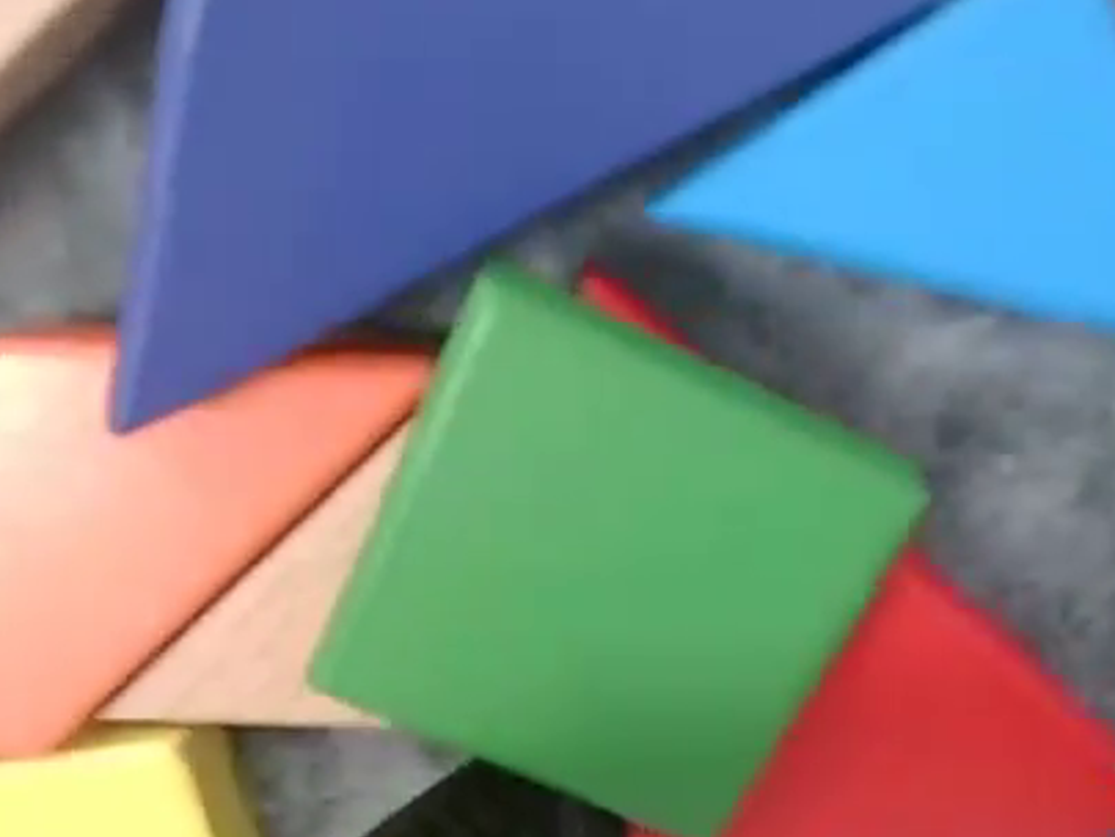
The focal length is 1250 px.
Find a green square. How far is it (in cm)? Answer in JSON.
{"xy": [629, 549], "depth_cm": 9.0}
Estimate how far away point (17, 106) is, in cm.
9.5
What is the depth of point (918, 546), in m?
0.111
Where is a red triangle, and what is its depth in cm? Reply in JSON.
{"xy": [942, 783], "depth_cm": 11.0}
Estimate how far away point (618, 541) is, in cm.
8.9
